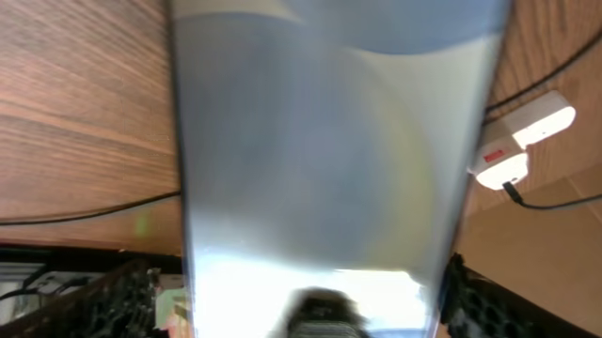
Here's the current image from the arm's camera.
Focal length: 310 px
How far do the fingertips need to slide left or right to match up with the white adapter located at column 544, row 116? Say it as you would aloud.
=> twenty-four centimetres to the right
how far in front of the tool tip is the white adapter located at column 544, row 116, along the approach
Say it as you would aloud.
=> twenty-two centimetres
